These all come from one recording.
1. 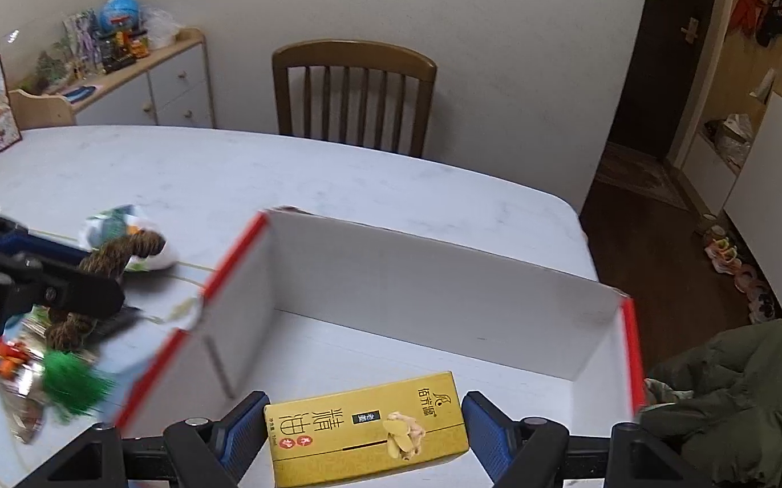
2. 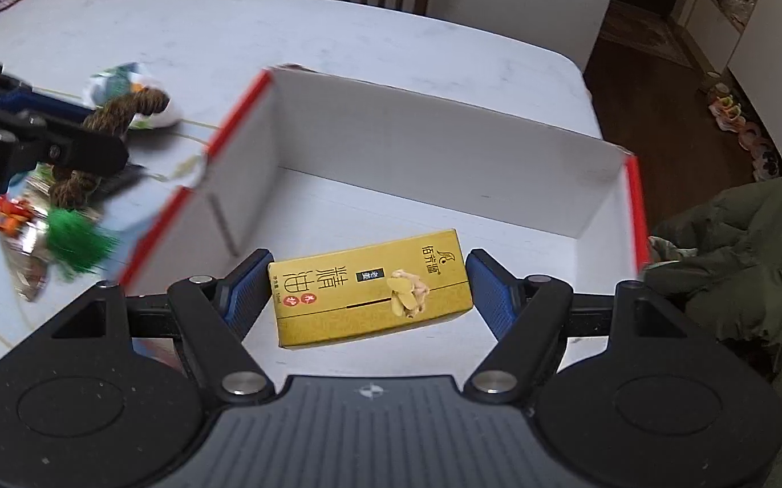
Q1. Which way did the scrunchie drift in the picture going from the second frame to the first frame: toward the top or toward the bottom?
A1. Toward the bottom.

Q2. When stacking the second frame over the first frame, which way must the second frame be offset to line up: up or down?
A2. Down.

